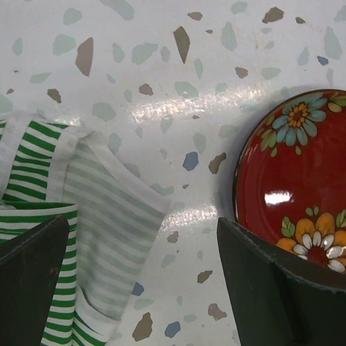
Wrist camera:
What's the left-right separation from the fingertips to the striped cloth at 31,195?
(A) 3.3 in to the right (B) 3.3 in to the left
B

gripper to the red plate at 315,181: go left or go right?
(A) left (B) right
B

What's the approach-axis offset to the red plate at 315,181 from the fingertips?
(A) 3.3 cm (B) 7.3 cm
B

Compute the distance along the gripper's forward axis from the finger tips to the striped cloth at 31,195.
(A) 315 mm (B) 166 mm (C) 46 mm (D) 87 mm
C

